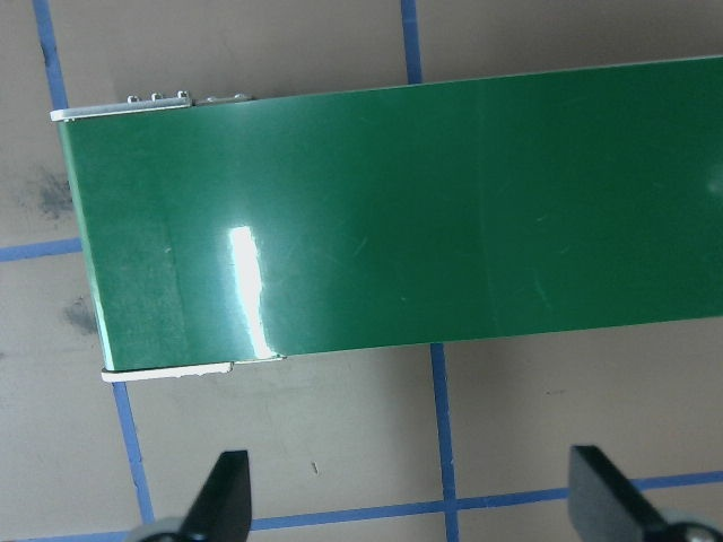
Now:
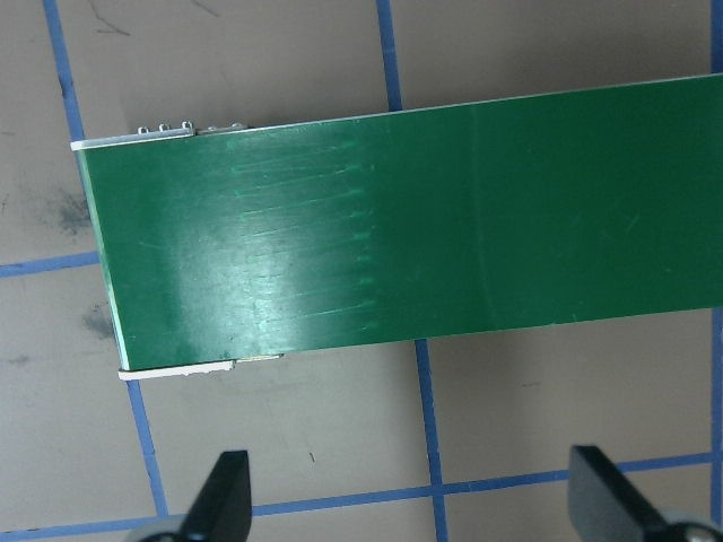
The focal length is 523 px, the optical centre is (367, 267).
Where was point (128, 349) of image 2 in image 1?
[113, 347]
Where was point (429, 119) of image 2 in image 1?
[458, 93]
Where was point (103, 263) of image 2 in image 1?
[85, 250]
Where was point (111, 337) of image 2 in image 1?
[95, 333]
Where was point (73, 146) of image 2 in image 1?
[54, 115]
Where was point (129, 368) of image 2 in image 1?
[114, 369]
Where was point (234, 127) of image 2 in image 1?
[236, 98]
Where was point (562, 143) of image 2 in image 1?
[606, 124]
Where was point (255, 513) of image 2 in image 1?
[253, 526]
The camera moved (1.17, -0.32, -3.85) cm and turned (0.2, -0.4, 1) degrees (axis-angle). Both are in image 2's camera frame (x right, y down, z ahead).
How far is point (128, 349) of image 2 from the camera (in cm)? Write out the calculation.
In image 1: (113, 347)
Lens distortion: small
Corrected for the turn = (113, 347) rotated by (-0.2, 0.4, -1) degrees = (119, 353)
Disparity in x = 119 - 128 = -9 px, too small to triangulate
Estimated depth: about 35.5 cm
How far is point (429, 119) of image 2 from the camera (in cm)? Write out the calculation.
In image 1: (458, 93)
Lens distortion: small
Corrected for the turn = (458, 93) rotated by (-0.2, 0.4, -1) degrees = (459, 93)
Disparity in x = 459 - 429 = 30 px
Pixels from centre = 459 - 367 = 92 px
Depth = (focal length * move right - pixels from centre * move ahead) / disparity = (523 * 1.17 - 92 * (-3.85)) / 30 = (611.91 - (-354.2)) / 30 = 966.11 / 30 = 32.2 cm
